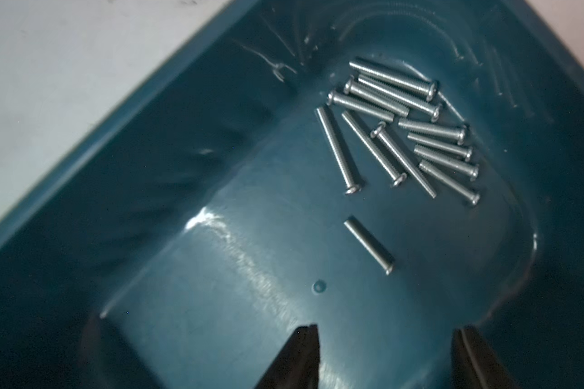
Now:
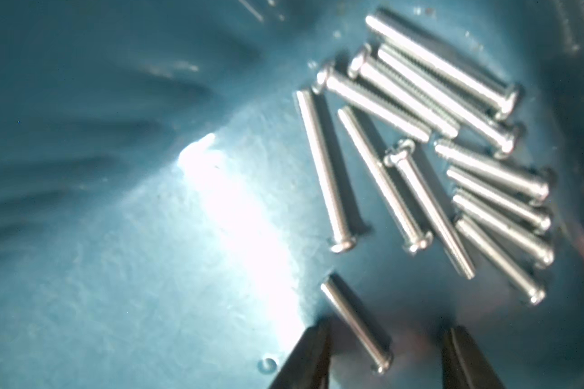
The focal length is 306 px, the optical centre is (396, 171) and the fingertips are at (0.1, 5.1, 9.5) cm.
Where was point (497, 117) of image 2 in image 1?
[427, 99]
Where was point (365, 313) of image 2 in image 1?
[373, 238]
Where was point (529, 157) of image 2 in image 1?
[452, 120]
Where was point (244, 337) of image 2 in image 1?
[302, 268]
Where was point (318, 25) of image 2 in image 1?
[323, 72]
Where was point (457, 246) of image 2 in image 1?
[421, 178]
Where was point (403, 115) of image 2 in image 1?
[376, 109]
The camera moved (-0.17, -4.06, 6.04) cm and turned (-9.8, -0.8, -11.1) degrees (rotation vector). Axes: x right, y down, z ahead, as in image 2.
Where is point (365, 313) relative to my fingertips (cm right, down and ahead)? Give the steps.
Match in image 1: (373, 238)
Lens distortion: small
Without the rotation = (373, 238) rotated by (9.8, 0.8, 11.1) degrees = (371, 180)
Disparity in y = 180 - 313 = -133 px
Pixels from centre = 180 - 171 = 9 px
Depth = (focal length × move down - pixels from centre × move ahead) / disparity = (306 × (-4.06) - 9 × 6.04) / (-133) = (-1242.36 - 54.36) / (-133) = -1296.72 / (-133) = 9.7 cm
Right of the camera ≈ -1.0 cm
Down from the camera ≈ 4.2 cm
Offset = (right, down, depth) - fingertips = (-1.0, 4.2, 9.7) - (0.1, 5.1, 9.5) = (-1.1, -0.9, 0.2) cm
Between the fingers? maybe
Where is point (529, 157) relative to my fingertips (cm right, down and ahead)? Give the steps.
Match in image 1: (452, 120)
Lens distortion: small
Without the rotation = (452, 120) rotated by (9.8, 0.8, 11.1) degrees = (473, 77)
Disparity in y = 77 - 157 = -80 px
Pixels from centre = 77 - 171 = -94 px
Depth = (focal length × move down - pixels from centre × move ahead) / disparity = (306 × (-4.06) - (-94) × 6.04) / (-80) = (-1242.36 - (-567.76)) / (-80) = -674.6 / (-80) = 8.4 cm
Right of the camera = (x - centre x) × depth / focal length = (529 - 396) × 8.4 / 306 = 3.7 cm
Down from the camera = (y - centre y) × depth / focal length = (157 - 171) × 8.4 / 306 = -0.4 cm
Offset = (right, down, depth) - fingertips = (3.7, -0.4, 8.4) - (0.1, 5.1, 9.5) = (3.6, -5.5, -1.1) cm
Between the fingers? no
